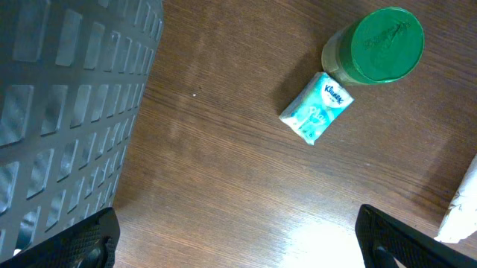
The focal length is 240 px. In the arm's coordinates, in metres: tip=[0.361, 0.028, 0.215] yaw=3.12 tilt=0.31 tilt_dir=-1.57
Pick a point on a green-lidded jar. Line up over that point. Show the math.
Green-lidded jar: at (371, 54)
Spot straight below the gripper: (239, 135)
Error right in the picture ~ 0.119 m
Error up in the picture ~ 0.089 m
Picture right, in the arm's axes = (cos(yaw), sin(yaw)) = (cos(3.12), sin(3.12)) = (-1.000, 0.022)
Picture up, in the arm's axes = (-sin(yaw), cos(yaw)) = (-0.022, -1.000)
Move = error right * picture right + error up * picture up = 0.119 * (-1.000, 0.022) + 0.089 * (-0.022, -1.000) = (-0.121, -0.086) m
New position = tip + move = (0.361, 0.028) + (-0.121, -0.086) = (0.240, -0.058) m
Length of the move = sqrt((-0.121)**2 + (-0.086)**2) = 0.148 m
Lined up before the move (within 0.02 m)? 0.148 >= 0.02, so no
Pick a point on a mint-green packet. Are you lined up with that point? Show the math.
Mint-green packet: at (323, 100)
Spot straight below the gripper: (239, 135)
Error right in the picture ~ 0.095 m
Error up in the picture ~ 0.047 m
Picture right, in the arm's axes = (cos(yaw), sin(yaw)) = (cos(3.12), sin(3.12)) = (-1.000, 0.022)
Picture up, in the arm's axes = (-sin(yaw), cos(yaw)) = (-0.022, -1.000)
Move = error right * picture right + error up * picture up = 0.095 * (-1.000, 0.022) + 0.047 * (-0.022, -1.000) = (-0.096, -0.045) m
New position = tip + move = (0.361, 0.028) + (-0.096, -0.045) = (0.265, -0.017) m
Length of the move = sqrt((-0.096)**2 + (-0.045)**2) = 0.106 m
Lined up (within 0.02 m)? 0.106 >= 0.02, so no
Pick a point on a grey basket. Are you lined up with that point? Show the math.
Grey basket: at (78, 48)
Spot straight below the gripper: (239, 135)
Error right in the picture ~ -0.083 m
Error up in the picture ~ 0.072 m
Picture right, in the arm's axes = (cos(yaw), sin(yaw)) = (cos(3.12), sin(3.12)) = (-1.000, 0.022)
Picture up, in the arm's axes = (-sin(yaw), cos(yaw)) = (-0.022, -1.000)
Move = error right * picture right + error up * picture up = -0.083 * (-1.000, 0.022) + 0.072 * (-0.022, -1.000) = (0.081, -0.074) m
New position = tip + move = (0.361, 0.028) + (0.081, -0.074) = (0.442, -0.046) m
Length of the move = sqrt(0.081**2 + (-0.074)**2) = 0.110 m
Lined up (within 0.02 m)? 0.110 >= 0.02, so no
